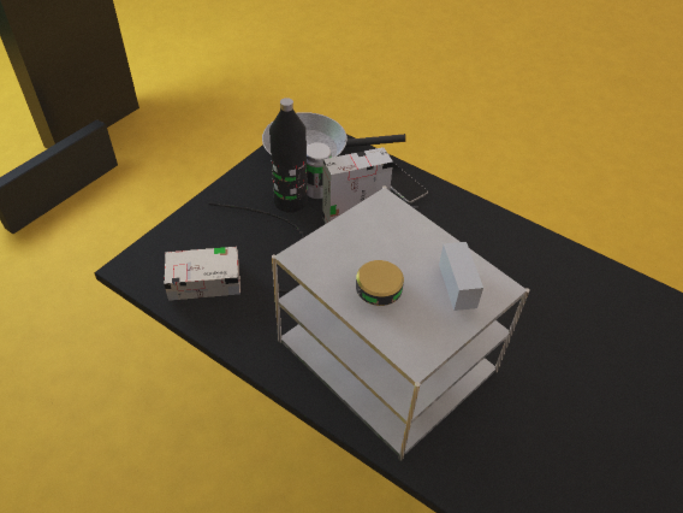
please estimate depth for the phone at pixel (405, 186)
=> 1.77 m.
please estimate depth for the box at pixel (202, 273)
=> It's about 1.47 m away.
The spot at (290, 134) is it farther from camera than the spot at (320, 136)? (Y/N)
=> N
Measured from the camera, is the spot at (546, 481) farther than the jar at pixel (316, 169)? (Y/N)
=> N
